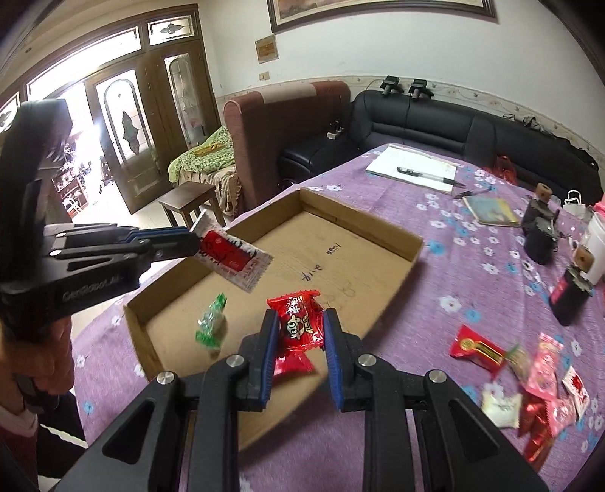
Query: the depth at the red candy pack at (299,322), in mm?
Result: 115 mm.
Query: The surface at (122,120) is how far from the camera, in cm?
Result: 178.8 cm.
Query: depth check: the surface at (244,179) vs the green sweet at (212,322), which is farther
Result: The surface at (244,179).
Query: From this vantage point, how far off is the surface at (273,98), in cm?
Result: 109.7 cm.
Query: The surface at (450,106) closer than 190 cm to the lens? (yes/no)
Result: Yes.
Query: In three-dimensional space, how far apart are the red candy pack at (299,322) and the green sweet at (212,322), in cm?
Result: 13.6 cm.
